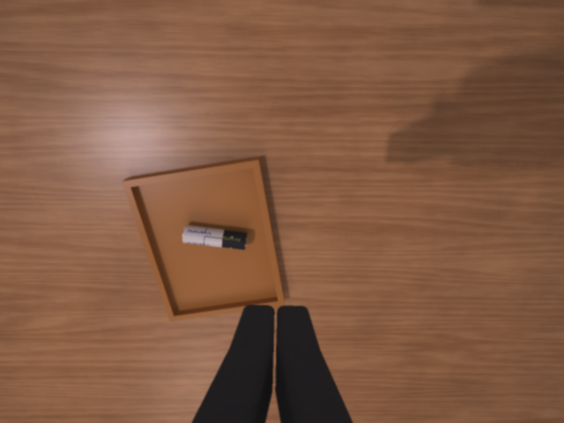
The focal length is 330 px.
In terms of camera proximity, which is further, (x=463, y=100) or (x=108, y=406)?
(x=108, y=406)

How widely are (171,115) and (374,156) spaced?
157 millimetres

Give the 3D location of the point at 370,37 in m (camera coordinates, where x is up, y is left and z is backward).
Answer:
(0.120, -0.061, -0.226)

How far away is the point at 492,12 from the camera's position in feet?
0.729

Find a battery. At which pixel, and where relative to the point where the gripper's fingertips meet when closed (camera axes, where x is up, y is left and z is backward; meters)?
[214,237], offset (0.017, 0.051, -0.156)

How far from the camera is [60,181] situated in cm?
25.7

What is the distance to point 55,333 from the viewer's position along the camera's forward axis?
30.9 centimetres

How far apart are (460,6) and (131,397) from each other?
17.63 inches

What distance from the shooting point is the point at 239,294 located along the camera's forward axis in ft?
0.969

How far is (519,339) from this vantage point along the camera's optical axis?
32.7 centimetres

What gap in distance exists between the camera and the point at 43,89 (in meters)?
0.232

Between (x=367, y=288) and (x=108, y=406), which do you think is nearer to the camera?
(x=367, y=288)

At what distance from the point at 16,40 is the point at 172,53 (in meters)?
0.103

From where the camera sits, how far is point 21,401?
0.339m

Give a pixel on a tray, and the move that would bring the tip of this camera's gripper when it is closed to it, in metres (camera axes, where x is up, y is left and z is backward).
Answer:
[206,268], offset (-0.011, 0.063, -0.181)

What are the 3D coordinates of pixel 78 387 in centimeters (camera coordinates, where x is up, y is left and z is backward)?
(-17.9, 20.7, -33.4)

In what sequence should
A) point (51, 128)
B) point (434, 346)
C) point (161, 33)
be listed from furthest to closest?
point (434, 346) → point (51, 128) → point (161, 33)

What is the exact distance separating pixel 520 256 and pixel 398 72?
0.650 feet

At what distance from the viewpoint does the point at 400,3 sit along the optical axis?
0.718ft
